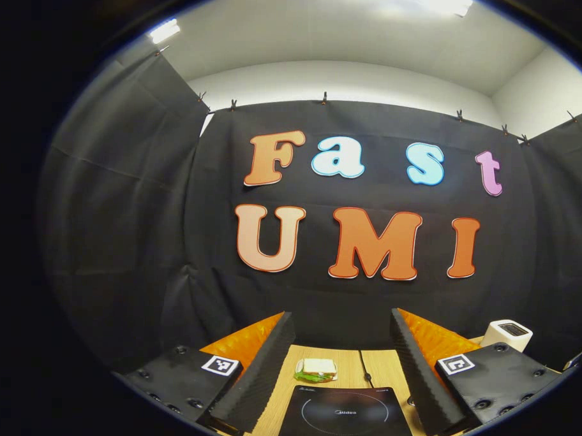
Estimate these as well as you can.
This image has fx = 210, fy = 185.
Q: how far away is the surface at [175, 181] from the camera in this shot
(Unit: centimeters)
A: Approximately 85.9 centimeters
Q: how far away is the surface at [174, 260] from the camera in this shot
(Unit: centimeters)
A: Approximately 78.0 centimeters
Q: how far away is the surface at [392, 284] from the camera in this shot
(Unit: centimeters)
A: Approximately 69.1 centimeters
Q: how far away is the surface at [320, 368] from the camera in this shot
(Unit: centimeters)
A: Approximately 49.0 centimeters
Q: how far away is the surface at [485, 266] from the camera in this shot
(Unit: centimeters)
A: Approximately 54.4 centimeters
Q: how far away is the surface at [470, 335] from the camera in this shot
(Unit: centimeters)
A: Approximately 52.5 centimeters
